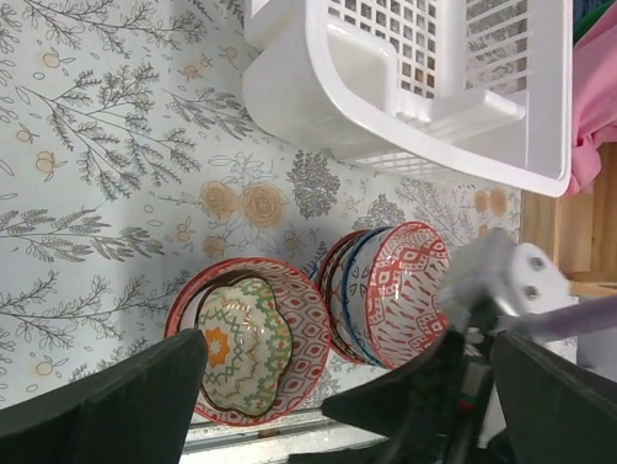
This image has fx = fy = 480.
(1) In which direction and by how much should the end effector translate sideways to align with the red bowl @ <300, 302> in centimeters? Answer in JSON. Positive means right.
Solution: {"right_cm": -4.1}
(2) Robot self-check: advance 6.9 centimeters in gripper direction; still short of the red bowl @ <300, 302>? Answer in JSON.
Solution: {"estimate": true}
